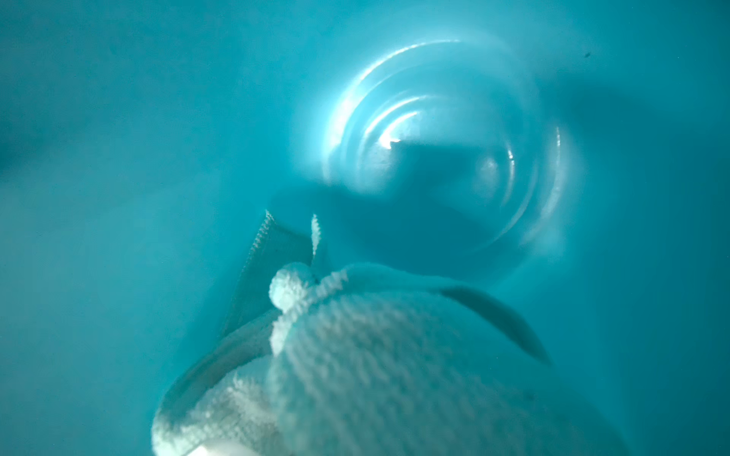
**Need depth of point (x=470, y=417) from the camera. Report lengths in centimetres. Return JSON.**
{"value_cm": 6.3}

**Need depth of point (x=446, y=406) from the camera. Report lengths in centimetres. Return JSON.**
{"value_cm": 6.4}

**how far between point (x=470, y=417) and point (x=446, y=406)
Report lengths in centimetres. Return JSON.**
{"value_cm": 0.6}

